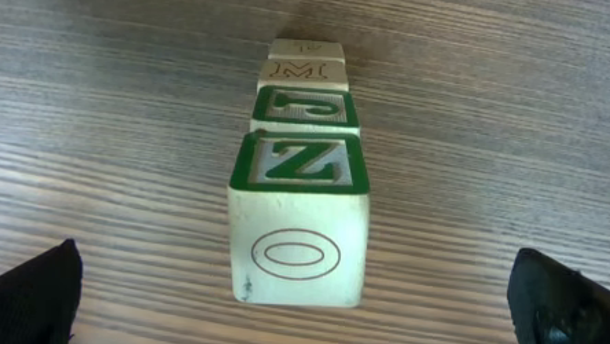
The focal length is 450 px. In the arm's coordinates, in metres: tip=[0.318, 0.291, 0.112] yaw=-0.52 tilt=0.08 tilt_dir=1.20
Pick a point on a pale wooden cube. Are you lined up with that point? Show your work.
Pale wooden cube: at (297, 183)
Spot straight below the gripper: (294, 264)
Offset right in the image ≈ 0.000 m
Offset up in the image ≈ 0.017 m
Image right, in the arm's axes = (cos(yaw), sin(yaw)) = (cos(-0.52), sin(-0.52)) = (0.868, -0.497)
Image up, in the arm's axes = (-sin(yaw), cos(yaw)) = (0.497, 0.868)
Move = offset right × image right + offset up × image up = 0.000 × (0.868, -0.497) + 0.017 × (0.497, 0.868) = (0.008, 0.015) m
New position = tip + move = (0.318, 0.291) + (0.008, 0.015) = (0.326, 0.306) m
Distance to move = √(0.008² + 0.015²) = 0.017 m
Lined up (within 0.02 m)? 0.017 < 0.02, so yes
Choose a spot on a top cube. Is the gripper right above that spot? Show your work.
Top cube: at (286, 50)
Spot straight below the gripper: (294, 264)
Offset right in the image ≈ -0.006 m
Offset up in the image ≈ 0.024 m
Image right, in the arm's axes = (cos(yaw), sin(yaw)) = (cos(-0.52), sin(-0.52)) = (0.868, -0.497)
Image up, in the arm's axes = (-sin(yaw), cos(yaw)) = (0.497, 0.868)
Move = offset right × image right + offset up × image up = -0.006 × (0.868, -0.497) + 0.024 × (0.497, 0.868) = (0.007, 0.024) m
New position = tip + move = (0.318, 0.291) + (0.007, 0.024) = (0.325, 0.315) m
Distance to move = √(0.007² + 0.024²) = 0.025 m
Lined up (within 0.02 m)? 0.025 ≥ 0.02, so no
